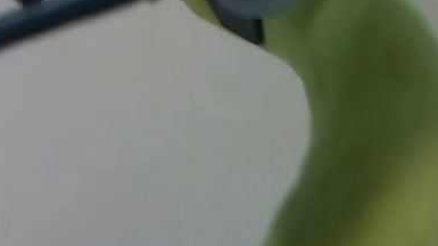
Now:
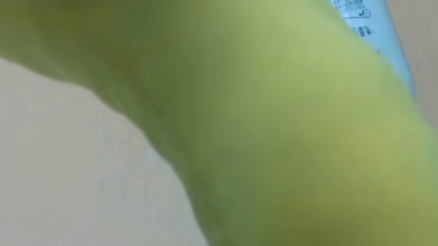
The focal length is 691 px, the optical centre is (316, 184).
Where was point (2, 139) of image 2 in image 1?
[145, 148]
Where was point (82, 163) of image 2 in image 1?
[204, 166]
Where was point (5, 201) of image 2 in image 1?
[146, 193]
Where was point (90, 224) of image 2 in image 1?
[210, 212]
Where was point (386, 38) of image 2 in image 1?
hidden
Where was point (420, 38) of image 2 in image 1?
out of view
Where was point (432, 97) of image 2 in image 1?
out of view
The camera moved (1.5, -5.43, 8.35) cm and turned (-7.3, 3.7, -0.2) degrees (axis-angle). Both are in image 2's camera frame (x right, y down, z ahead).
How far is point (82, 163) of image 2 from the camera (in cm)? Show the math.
Same point in image 1: (204, 166)
Lens distortion: small
Without the rotation = (204, 166) rotated by (7.3, -3.7, 0.2) degrees = (156, 76)
Shift in y = 76 - 163 = -87 px
Pixels from centre = 76 - 184 = -108 px
Depth = (focal length × move down - pixels from centre × move ahead) / shift = (691 × (-5.43) - (-108) × 8.35) / (-87) = (-3752.13 - (-901.8)) / (-87) = -2850.33 / (-87) = 32.8 cm
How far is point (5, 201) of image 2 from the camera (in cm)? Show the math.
Same point in image 1: (146, 193)
Lens distortion: small
Without the rotation = (146, 193) rotated by (7.3, -3.7, 0.2) degrees = (97, 103)
Shift in y = 103 - 201 = -98 px
Pixels from centre = 103 - 184 = -81 px
Depth = (focal length × move down - pixels from centre × move ahead) / shift = (691 × (-5.43) - (-81) × 8.35) / (-98) = (-3752.13 - (-676.35)) / (-98) = -3075.78 / (-98) = 31.4 cm
